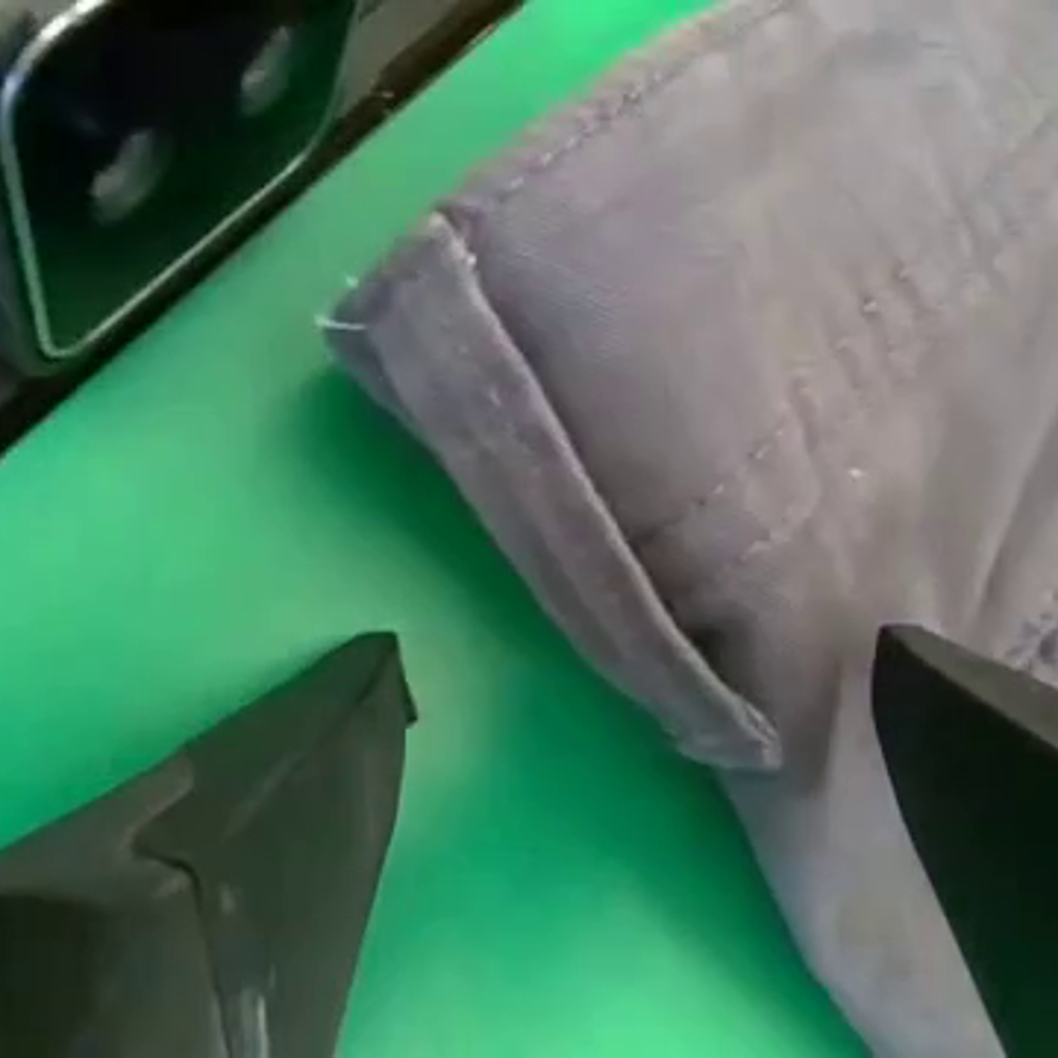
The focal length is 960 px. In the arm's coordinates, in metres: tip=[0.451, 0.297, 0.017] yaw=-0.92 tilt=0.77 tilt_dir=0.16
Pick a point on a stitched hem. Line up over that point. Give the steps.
Stitched hem: at (606, 559)
Spot straight below the gripper: (632, 692)
Gap right in the image ~ -0.013 m
Gap up in the image ~ 0.010 m
Image right, in the arm's axes = (cos(yaw), sin(yaw)) = (cos(-0.92), sin(-0.92)) = (0.606, -0.796)
Image up, in the arm's axes = (-sin(yaw), cos(yaw)) = (0.796, 0.606)
Move = gap right * image right + gap up * image up = -0.013 * (0.606, -0.796) + 0.010 * (0.796, 0.606) = (0.000, 0.016) m
New position = tip + move = (0.451, 0.297) + (0.000, 0.016) = (0.451, 0.313) m
Distance to move = sqrt(0.000**2 + 0.016**2) = 0.016 m
Lined up before moving (within 0.02 m)? 0.016 < 0.02, so yes
